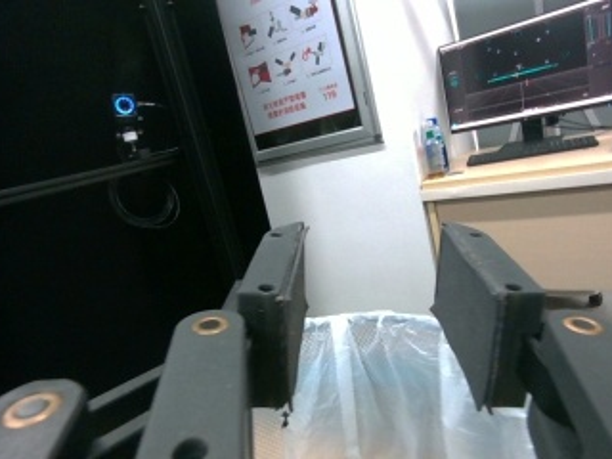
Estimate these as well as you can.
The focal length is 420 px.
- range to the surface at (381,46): 137 cm
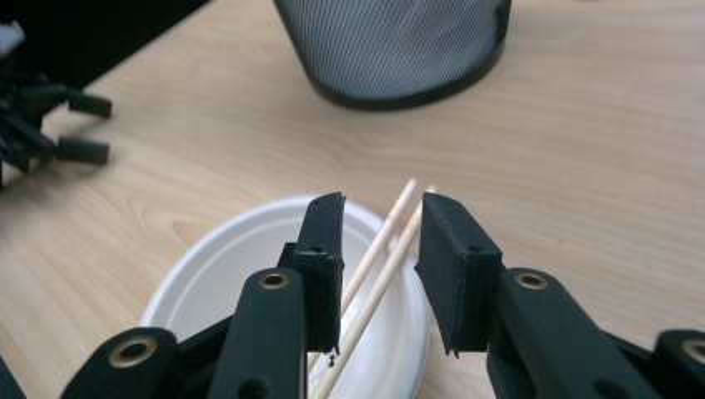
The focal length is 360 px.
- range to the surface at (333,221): 9 cm
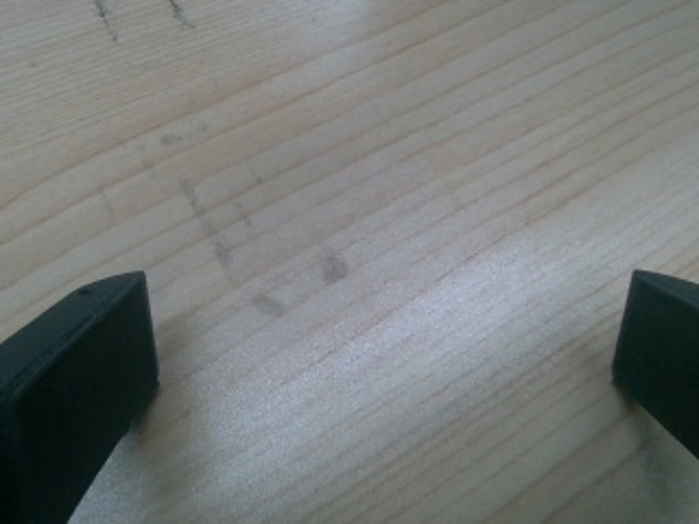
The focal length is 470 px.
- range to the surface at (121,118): 16 cm
